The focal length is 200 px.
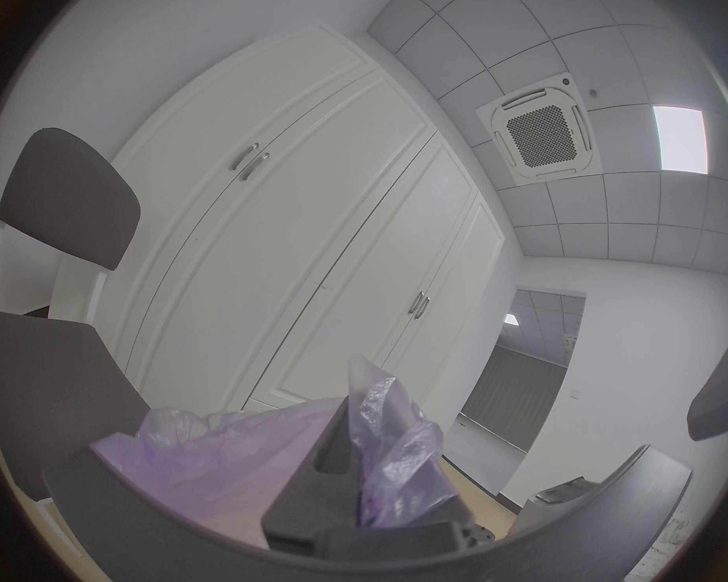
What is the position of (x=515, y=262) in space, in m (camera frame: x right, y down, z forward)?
(2.068, -0.392, 2.368)

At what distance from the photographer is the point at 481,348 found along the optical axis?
2172mm

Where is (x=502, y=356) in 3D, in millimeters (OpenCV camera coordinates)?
(4998, 2373, 6228)

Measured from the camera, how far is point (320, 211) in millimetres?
606

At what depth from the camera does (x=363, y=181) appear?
2.149ft

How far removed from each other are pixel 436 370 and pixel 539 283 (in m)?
2.324

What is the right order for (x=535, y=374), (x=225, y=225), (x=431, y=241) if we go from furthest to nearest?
(x=535, y=374), (x=431, y=241), (x=225, y=225)

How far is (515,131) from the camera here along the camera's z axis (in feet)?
3.901

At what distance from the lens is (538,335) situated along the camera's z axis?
13.264 ft

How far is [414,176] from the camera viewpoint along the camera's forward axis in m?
0.750

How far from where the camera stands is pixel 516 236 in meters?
2.324

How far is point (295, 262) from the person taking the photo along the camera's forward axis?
1.944 ft

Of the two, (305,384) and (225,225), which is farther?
(305,384)

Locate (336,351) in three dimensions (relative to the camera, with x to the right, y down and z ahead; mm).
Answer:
(-96, 214, 695)

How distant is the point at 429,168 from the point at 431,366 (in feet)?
3.032

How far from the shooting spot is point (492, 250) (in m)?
1.069

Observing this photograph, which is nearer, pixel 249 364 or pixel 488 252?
pixel 249 364

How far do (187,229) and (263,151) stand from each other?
0.313 meters

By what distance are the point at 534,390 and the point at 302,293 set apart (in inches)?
303.94

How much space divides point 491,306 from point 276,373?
2373 mm

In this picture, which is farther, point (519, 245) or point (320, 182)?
point (519, 245)

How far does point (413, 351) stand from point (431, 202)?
654 mm

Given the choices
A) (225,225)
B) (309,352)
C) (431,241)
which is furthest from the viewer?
(431,241)
